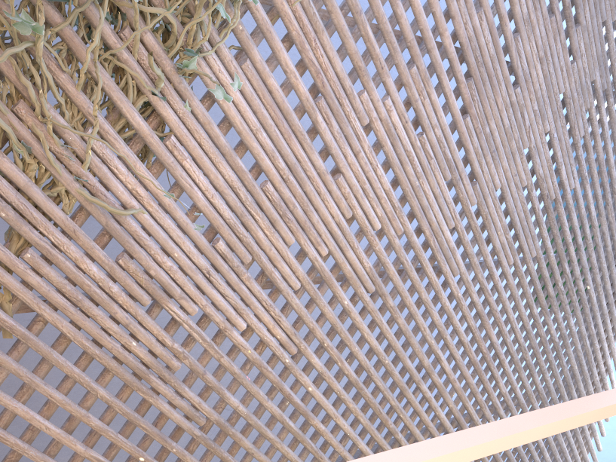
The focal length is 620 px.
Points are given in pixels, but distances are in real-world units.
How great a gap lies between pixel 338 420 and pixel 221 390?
1.93 feet

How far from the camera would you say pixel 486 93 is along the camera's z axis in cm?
274

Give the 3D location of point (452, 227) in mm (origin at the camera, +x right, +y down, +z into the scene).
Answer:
(578, -5, 2680)

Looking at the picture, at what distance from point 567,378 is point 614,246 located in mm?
779

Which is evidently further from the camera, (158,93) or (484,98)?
(484,98)

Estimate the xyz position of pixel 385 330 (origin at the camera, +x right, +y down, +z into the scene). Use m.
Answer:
(0.30, 0.37, 2.46)

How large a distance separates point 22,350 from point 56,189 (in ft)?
1.32

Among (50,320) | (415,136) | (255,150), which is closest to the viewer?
(50,320)

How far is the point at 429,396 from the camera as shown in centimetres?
270

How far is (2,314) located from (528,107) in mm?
2281

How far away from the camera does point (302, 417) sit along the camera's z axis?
12.7 feet

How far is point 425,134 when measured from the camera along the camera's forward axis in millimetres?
2531

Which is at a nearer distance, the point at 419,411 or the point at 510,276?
the point at 419,411

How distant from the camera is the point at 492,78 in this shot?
108 inches

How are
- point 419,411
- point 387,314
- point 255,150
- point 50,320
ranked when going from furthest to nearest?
point 387,314 > point 419,411 > point 255,150 > point 50,320

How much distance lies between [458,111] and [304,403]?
121 cm

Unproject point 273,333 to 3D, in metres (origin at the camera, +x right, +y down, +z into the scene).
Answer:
(-0.11, 0.32, 2.08)

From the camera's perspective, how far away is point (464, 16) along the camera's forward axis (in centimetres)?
259

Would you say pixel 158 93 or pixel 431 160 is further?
pixel 431 160

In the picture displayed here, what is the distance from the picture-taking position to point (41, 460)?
60.8 inches

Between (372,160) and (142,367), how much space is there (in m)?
1.07

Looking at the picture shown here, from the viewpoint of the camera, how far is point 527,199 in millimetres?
3158

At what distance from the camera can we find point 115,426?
123 inches
